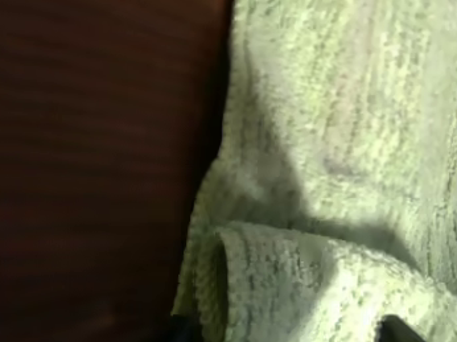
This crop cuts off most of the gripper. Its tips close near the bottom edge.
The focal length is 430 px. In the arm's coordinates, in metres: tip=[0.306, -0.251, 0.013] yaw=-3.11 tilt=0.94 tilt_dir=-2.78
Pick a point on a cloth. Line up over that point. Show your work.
Cloth: pixel (432, 193)
Where the gripper would land: (273, 333)
Error right in the picture ≈ 0.138 m
Error up in the picture ≈ 0.008 m
Picture right, in the arm's axes = (cos(yaw), sin(yaw)) = (cos(-3.11), sin(-3.11)) = (-1.000, -0.032)
Picture up, in the arm's axes = (-sin(yaw), cos(yaw)) = (0.032, -1.000)
Move = error right × picture right + error up × picture up = 0.138 × (-1.000, -0.032) + 0.008 × (0.032, -1.000) = (-0.138, -0.012) m
Goal = tip + move = (0.306, -0.251) + (-0.138, -0.012) = (0.168, -0.263) m
Distance to move = √((-0.138)² + (-0.012)²) = 0.139 m
Lined up before moving (within 0.02 m)? 0.139 ≥ 0.02, so no
